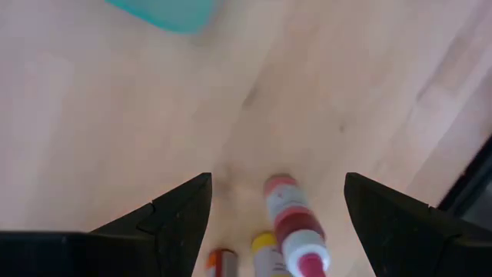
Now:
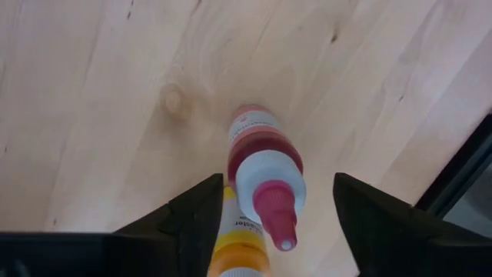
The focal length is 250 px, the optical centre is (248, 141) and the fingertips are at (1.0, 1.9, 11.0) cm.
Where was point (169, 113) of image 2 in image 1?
[219, 182]
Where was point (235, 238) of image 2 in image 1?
out of view
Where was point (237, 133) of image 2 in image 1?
[278, 208]
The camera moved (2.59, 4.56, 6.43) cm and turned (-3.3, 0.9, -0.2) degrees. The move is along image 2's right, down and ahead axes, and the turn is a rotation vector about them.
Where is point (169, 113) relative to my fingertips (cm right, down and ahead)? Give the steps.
Match in image 1: (219, 182)
Lens distortion: small
With the camera's turn undone = (219, 182) rotated by (3.3, -0.9, 0.2) degrees = (215, 167)
Parallax in y = 167 - 113 = 54 px
Pixels from centre = 167 - 141 = 26 px
Depth = (focal length * move down - pixels from centre * move ahead) / parallax = (250 * 4.56 - 26 * 6.43) / 54 = (1140 - 167.18) / 54 = 972.82 / 54 = 18.0 cm
Right of the camera = (x - centre x) * depth / focal length = (169 - 248) * 18.0 / 250 = -5.7 cm
Down from the camera = (y - centre y) * depth / focal length = (113 - 141) * 18.0 / 250 = -2.0 cm
Offset = (right, down, depth) - fingertips = (-5.7, -2.0, 18.0) - (1.0, 1.9, 11.0) = (-6.7, -3.9, 7.0) cm
Would the fingertips close on that exact spot? no
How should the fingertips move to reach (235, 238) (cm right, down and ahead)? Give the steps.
Match in image 1: out of view, so can't triangulate
Depth: about 14.4 cm
Right of the camera = (x - centre x) * depth / focal length = (235 - 248) * 14.4 / 250 = -0.7 cm
Down from the camera = (y - centre y) * depth / focal length = (238 - 141) * 14.4 / 250 = 5.6 cm
Offset = (right, down, depth) - fingertips = (-0.7, 5.6, 14.4) - (1.0, 1.9, 11.0) = (-1.7, 3.7, 3.4) cm
Would the fingertips close on that exact spot? no
